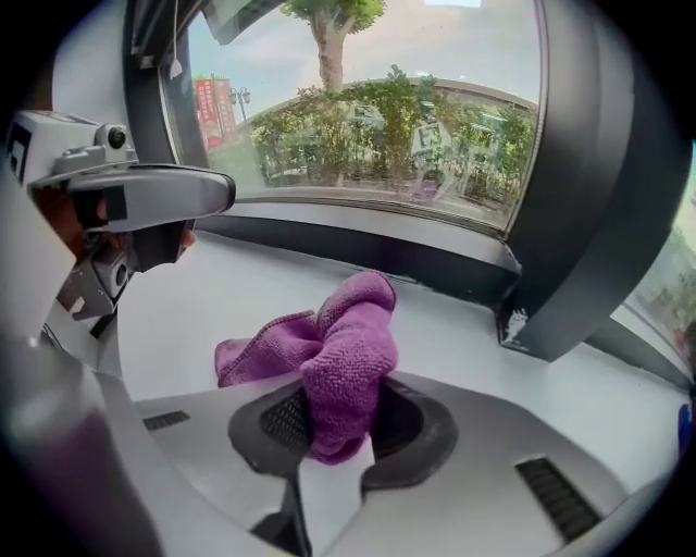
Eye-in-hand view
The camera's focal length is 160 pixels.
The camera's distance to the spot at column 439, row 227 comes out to 16.7cm.
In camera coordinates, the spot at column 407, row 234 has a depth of 15.7cm.
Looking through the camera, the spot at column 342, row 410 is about 6.6cm away.
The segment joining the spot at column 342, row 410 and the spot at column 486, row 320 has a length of 16.1cm.
